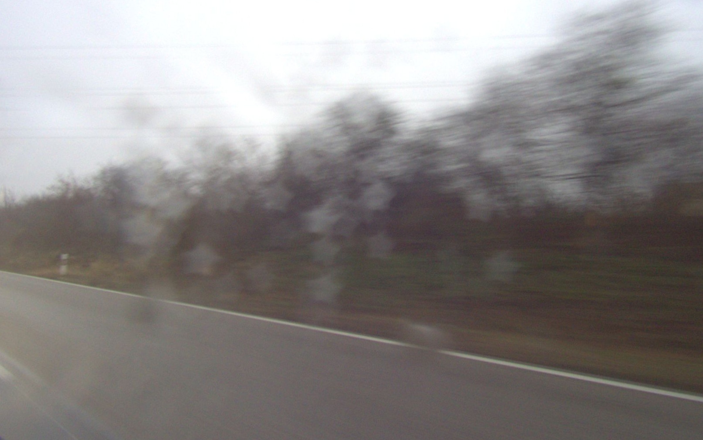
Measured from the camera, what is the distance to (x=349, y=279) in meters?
11.3

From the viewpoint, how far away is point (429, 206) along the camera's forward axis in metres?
12.0

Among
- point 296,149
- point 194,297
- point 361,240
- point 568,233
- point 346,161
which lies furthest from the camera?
point 296,149

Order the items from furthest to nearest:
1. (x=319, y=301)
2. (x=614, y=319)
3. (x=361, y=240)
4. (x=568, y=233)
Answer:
(x=361, y=240), (x=319, y=301), (x=568, y=233), (x=614, y=319)

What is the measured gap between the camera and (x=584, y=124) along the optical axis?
933cm

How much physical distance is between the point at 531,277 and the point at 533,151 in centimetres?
298

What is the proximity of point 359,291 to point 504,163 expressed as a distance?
4505 millimetres

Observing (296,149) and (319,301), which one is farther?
(296,149)

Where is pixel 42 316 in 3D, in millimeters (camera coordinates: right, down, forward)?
(-6321, 1907, 8887)

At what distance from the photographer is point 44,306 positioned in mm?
10385

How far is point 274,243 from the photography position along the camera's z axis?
15.6 metres

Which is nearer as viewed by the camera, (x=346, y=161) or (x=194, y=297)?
(x=194, y=297)

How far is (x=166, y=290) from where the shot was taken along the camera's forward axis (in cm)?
1347

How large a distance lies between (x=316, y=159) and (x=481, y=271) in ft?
25.1

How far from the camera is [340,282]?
11381 millimetres

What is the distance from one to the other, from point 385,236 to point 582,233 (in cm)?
524

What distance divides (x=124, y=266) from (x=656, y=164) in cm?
2086

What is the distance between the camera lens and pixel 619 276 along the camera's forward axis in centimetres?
785

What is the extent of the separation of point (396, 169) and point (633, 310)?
798cm

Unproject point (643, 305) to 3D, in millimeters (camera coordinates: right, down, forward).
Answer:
(4805, 1364, 7186)

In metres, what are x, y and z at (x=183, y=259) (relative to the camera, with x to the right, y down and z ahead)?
(-6.91, 1.59, 18.01)

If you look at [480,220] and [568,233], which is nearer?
[568,233]

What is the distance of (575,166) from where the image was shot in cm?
950
